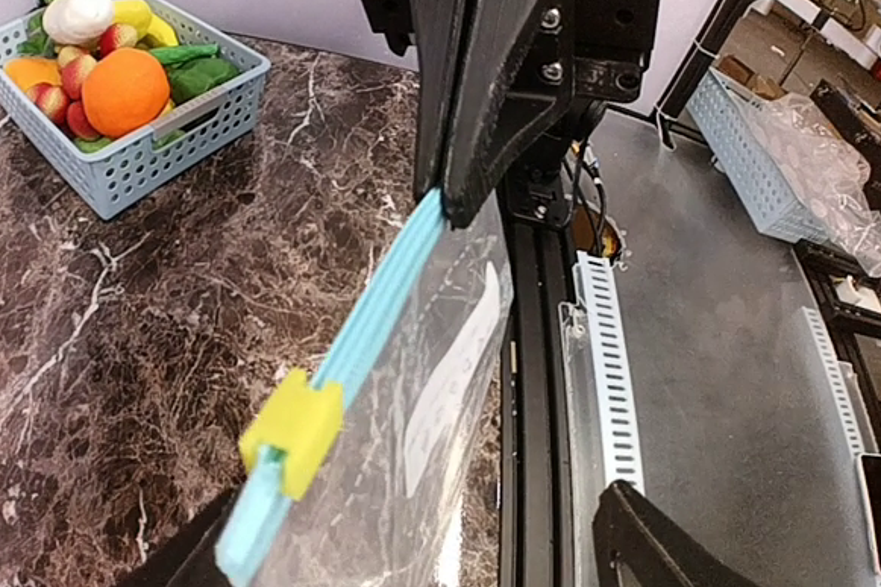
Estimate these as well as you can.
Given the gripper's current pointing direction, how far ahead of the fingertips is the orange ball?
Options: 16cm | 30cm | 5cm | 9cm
30cm
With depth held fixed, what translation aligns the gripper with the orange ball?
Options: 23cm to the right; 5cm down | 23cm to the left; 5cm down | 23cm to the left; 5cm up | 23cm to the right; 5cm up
23cm to the left; 5cm up
